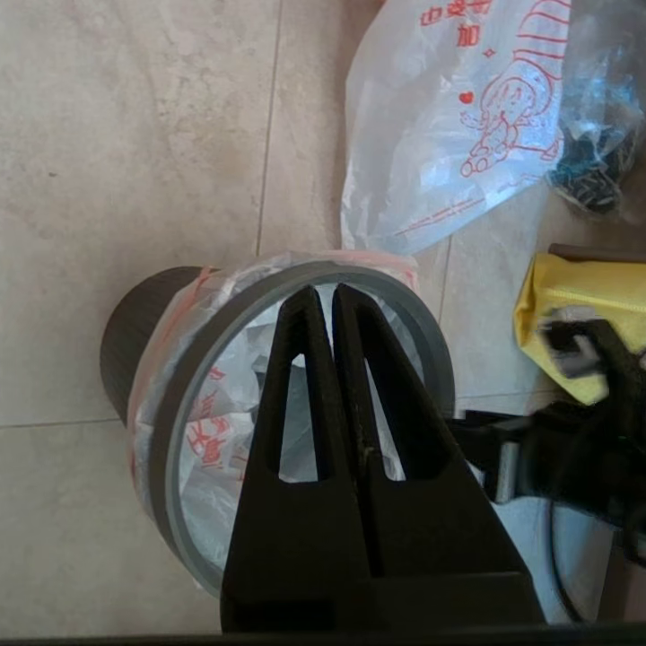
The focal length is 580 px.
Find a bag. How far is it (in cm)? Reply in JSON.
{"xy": [456, 68], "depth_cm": 59.9}
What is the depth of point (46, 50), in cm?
54.4
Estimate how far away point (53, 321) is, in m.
0.585
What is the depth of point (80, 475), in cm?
62.3
